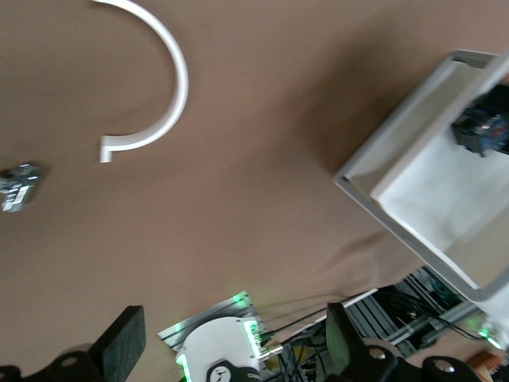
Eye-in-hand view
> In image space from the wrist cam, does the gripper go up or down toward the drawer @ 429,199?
up
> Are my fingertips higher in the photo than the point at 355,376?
yes
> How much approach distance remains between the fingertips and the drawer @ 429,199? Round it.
0.26 m
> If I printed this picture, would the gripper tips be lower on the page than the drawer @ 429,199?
yes
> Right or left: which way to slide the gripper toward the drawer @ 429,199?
right
